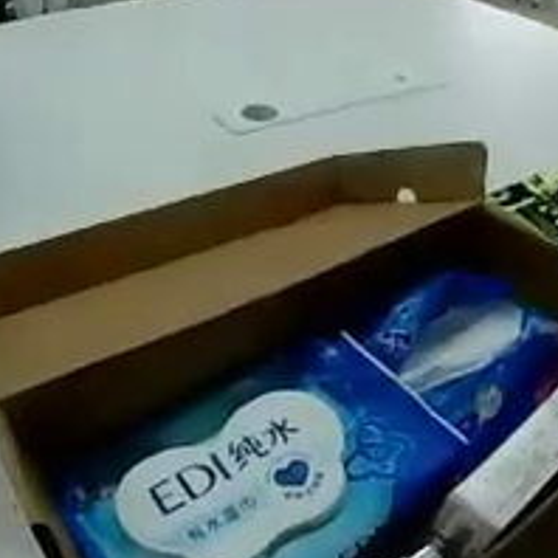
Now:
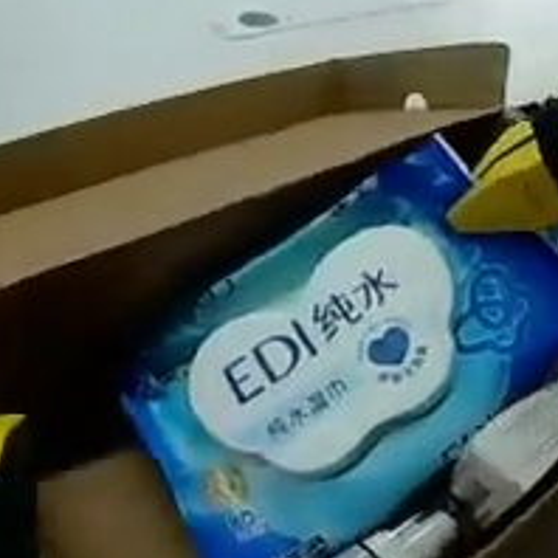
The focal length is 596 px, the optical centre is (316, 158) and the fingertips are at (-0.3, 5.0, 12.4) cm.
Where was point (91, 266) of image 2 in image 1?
[122, 360]
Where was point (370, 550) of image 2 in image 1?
out of view
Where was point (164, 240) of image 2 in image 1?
[190, 337]
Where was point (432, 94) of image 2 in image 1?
[421, 188]
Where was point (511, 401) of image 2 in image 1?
[486, 457]
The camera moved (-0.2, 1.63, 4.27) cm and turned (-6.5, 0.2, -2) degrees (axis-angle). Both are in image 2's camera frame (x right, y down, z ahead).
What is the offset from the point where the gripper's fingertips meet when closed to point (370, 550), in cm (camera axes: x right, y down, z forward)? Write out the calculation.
In image 1: out of view, so can't triangulate
Depth by eye ≈ 17.3 cm
Right of the camera ≈ 1.9 cm
Down from the camera ≈ 13.5 cm
Offset = (right, down, depth) − fingertips = (1.9, 13.5, 17.3) − (-0.3, 5.0, 12.4) = (2.2, 8.5, 4.9) cm
Between the fingers? no
